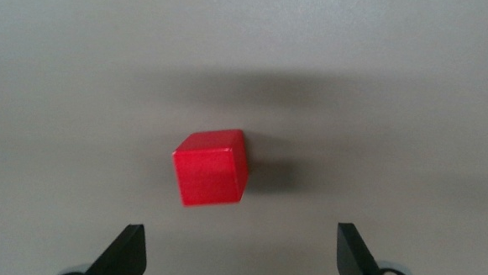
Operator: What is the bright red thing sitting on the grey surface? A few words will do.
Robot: A red block
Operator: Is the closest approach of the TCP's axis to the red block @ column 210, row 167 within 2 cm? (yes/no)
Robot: No.
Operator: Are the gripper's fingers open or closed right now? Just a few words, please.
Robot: The gripper is open
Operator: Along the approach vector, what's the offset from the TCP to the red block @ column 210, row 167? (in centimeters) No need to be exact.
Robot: About 9 cm.
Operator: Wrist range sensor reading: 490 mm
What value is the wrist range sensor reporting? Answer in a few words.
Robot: 490 mm
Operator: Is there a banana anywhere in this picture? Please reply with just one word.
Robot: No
